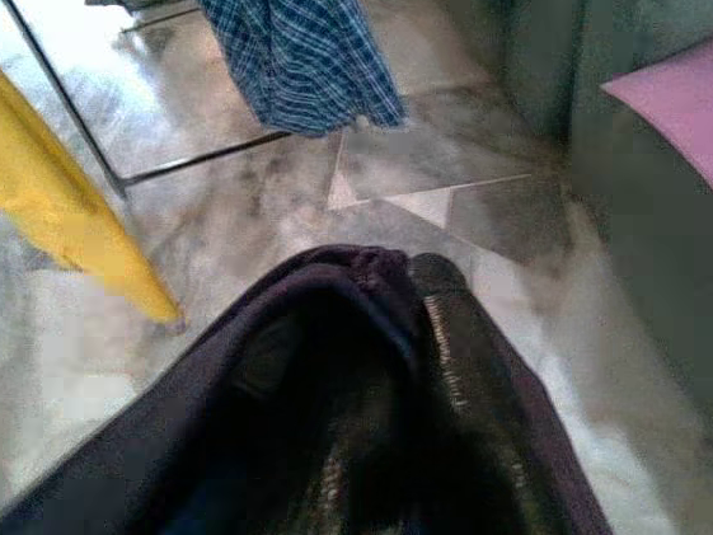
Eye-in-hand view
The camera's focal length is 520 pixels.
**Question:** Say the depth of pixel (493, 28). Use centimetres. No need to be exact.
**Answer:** It's about 96 centimetres away.

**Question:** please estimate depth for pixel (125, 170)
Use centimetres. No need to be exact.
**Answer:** Pixel (125, 170) sits about 121 centimetres away.

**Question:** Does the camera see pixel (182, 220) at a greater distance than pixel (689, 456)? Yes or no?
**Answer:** Yes.

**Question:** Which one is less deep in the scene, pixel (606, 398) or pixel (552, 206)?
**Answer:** Pixel (606, 398), it seems.

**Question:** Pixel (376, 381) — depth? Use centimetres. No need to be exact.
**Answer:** Somewhere near 6 centimetres.

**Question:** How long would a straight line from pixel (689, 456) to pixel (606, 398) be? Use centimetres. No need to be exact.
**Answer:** Just about 13 centimetres.

